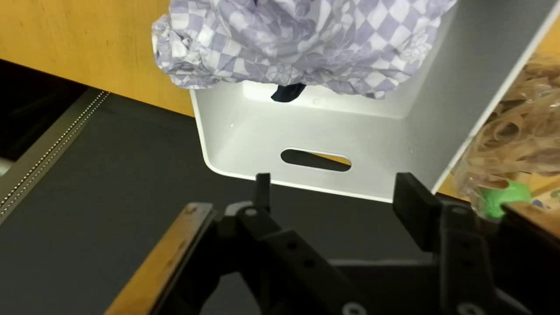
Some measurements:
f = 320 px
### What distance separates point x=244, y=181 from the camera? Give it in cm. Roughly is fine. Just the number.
55

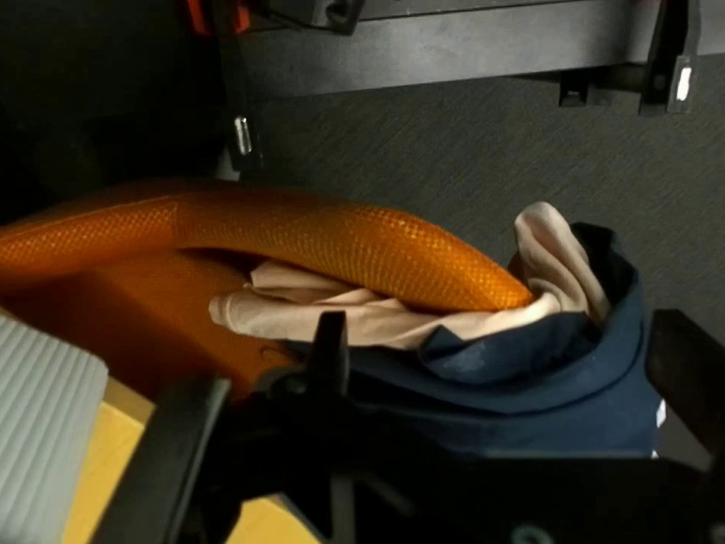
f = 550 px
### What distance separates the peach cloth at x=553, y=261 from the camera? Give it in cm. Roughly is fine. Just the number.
41

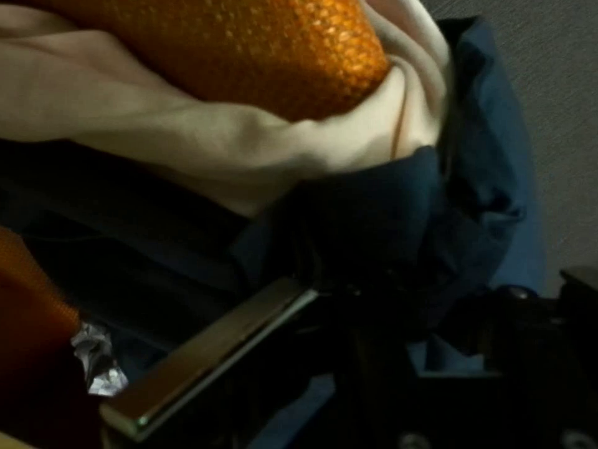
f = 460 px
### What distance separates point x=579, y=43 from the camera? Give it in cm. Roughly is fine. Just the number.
114

